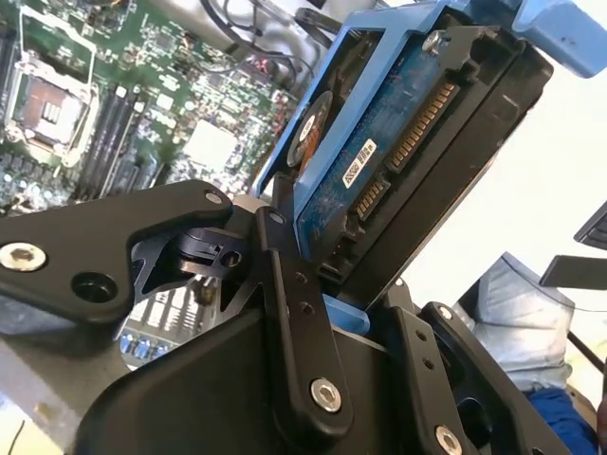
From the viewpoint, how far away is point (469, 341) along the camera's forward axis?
0.371 ft

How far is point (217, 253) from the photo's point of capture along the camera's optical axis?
0.357ft

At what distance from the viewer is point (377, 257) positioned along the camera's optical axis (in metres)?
0.11

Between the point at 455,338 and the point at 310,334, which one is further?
the point at 455,338

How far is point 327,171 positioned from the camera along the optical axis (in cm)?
13.2

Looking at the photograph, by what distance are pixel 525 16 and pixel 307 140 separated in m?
0.10

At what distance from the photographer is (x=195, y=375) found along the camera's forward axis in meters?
0.07

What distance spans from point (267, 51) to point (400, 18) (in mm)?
299

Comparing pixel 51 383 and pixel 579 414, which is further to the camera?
pixel 579 414

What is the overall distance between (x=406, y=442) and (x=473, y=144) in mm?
70

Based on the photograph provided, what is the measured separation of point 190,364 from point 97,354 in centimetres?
1.7

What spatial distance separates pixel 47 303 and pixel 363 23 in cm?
15.4

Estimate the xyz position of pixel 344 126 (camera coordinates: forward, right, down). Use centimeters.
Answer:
(13.1, 1.5, -3.5)

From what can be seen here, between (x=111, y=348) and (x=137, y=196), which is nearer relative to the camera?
(x=111, y=348)

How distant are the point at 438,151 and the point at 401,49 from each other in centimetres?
4.3

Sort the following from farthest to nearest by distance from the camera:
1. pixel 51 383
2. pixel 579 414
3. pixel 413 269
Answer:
1. pixel 579 414
2. pixel 413 269
3. pixel 51 383

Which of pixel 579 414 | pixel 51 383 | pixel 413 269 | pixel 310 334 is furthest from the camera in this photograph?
pixel 579 414

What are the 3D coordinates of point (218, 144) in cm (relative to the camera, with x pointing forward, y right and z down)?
(43.1, -9.6, -9.3)

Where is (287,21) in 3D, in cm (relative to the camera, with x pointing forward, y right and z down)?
(38.6, -1.5, -21.1)

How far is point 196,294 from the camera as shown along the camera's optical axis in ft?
1.62

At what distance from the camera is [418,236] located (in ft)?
0.34

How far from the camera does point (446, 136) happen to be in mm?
95

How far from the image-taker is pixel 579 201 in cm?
67.2
